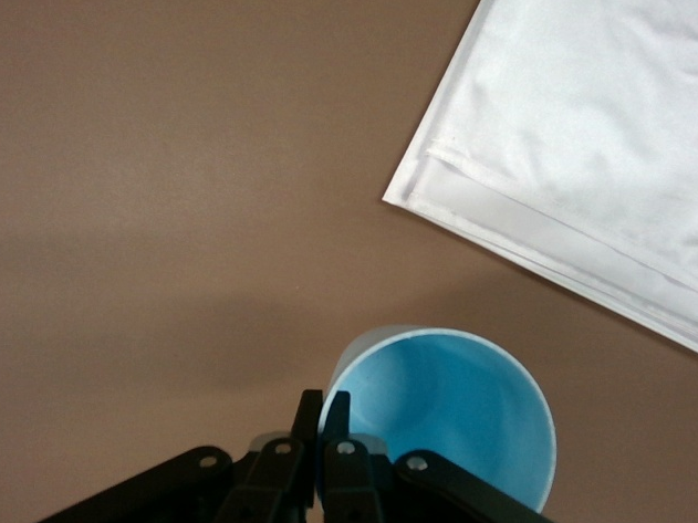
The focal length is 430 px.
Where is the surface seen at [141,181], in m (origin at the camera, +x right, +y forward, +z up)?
(-0.150, 0.309, 0.057)

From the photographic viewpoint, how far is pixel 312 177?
1.011ft

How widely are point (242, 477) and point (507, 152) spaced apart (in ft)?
0.889

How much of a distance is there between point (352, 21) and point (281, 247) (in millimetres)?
164

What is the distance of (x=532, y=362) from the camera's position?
0.328m

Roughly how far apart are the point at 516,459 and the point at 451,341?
0.168 ft

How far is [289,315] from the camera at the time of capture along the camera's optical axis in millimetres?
323

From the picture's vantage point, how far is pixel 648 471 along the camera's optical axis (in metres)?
0.341

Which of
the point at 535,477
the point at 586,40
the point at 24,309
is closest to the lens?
the point at 535,477

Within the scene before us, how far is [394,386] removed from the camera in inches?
8.58

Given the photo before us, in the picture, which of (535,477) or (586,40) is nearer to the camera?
(535,477)

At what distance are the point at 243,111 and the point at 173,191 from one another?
77 mm

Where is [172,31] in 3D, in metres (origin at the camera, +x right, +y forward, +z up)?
(-0.121, 0.294, 0.158)

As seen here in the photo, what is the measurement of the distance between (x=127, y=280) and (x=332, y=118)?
0.192 m

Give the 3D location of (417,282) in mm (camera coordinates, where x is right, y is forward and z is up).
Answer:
(51, 319, -16)

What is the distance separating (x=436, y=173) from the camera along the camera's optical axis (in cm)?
30.2

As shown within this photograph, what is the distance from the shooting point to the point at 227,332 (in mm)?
325

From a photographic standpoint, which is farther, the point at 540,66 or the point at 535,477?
the point at 540,66

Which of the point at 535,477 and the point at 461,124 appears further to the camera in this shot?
the point at 461,124

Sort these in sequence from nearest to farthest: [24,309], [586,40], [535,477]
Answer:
[535,477], [586,40], [24,309]

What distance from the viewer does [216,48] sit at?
296mm

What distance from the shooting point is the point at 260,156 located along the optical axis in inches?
12.05

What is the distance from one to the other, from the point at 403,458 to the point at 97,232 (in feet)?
0.958
